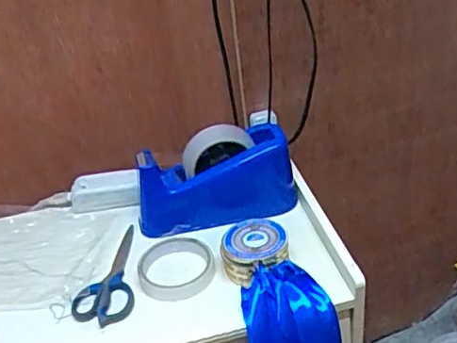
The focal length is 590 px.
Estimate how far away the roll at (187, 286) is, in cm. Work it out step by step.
Edge pixels: (137, 269), (215, 269)
Physical size across the line of sight: about 9.1 cm
Size in the image = 215 - 137 = 78 px
Depth = focal length * physical size / size in the image = 590 * 9.1 / 78 = 68.8 cm
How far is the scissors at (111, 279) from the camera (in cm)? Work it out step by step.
Edge pixels: (133, 231), (70, 313)
Physical size across the line of sight: about 12.2 cm
Size in the image = sqrt((133 - 70)^2 + (313 - 231)^2) = 103 px
Depth = focal length * physical size / size in the image = 590 * 12.2 / 103 = 69.9 cm
